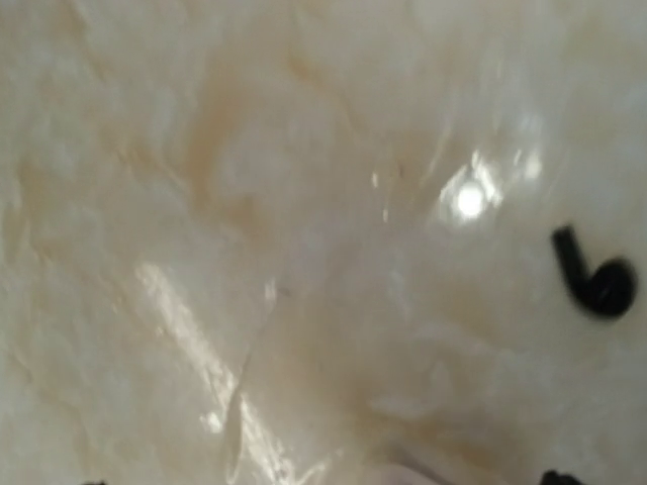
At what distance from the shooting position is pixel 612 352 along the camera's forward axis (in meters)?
0.139

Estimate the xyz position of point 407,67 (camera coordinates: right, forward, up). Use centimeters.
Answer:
(3.1, 17.2, 6.1)

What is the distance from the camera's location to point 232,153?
18.5cm

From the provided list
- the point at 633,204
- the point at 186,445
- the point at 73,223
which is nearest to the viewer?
the point at 633,204

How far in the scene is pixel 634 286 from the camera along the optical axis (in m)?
0.136

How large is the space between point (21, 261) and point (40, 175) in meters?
0.038

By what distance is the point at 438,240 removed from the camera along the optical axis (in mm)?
159

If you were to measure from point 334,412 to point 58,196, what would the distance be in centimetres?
14.4

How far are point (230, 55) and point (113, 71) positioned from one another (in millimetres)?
57

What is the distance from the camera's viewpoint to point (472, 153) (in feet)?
0.529

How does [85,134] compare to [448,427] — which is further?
[85,134]

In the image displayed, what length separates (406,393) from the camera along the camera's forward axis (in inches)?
6.03

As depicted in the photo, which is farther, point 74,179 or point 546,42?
point 74,179

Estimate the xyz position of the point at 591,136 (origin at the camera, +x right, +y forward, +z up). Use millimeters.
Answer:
(87, 152, 34)

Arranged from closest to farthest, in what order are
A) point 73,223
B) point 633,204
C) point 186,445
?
1. point 633,204
2. point 186,445
3. point 73,223

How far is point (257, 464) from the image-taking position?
6.37 inches

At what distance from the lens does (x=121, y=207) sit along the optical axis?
0.194 m

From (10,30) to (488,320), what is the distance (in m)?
0.266

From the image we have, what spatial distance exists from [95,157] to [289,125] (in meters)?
0.085

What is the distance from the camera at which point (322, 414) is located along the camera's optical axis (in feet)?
0.521

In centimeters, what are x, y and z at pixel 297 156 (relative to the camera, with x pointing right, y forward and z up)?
(-0.7, 17.7, 3.0)

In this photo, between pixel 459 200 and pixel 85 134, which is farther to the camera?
pixel 85 134

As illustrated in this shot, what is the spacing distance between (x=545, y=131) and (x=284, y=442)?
13.1cm
